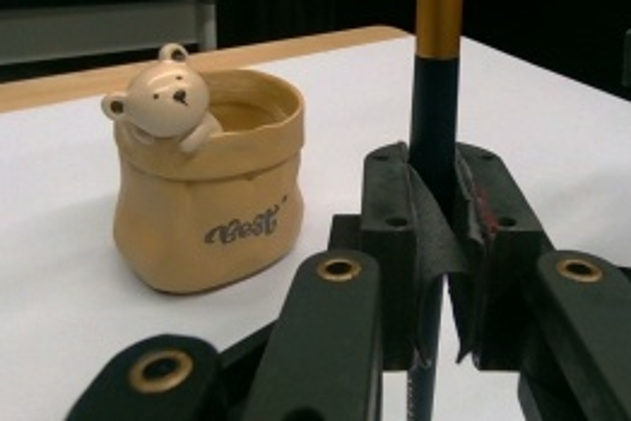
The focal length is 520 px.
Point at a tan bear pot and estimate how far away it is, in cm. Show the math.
Pixel: (210, 205)
Edge pixels: (121, 181), (297, 181)
Size in the image = 297 - 121 = 176 px
Physical size: about 7.2 cm
Distance from the camera = focal length * physical size / size in the image = 520 * 7.2 / 176 = 21.3 cm
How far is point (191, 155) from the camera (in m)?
0.193
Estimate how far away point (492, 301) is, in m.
0.071
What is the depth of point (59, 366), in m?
0.190
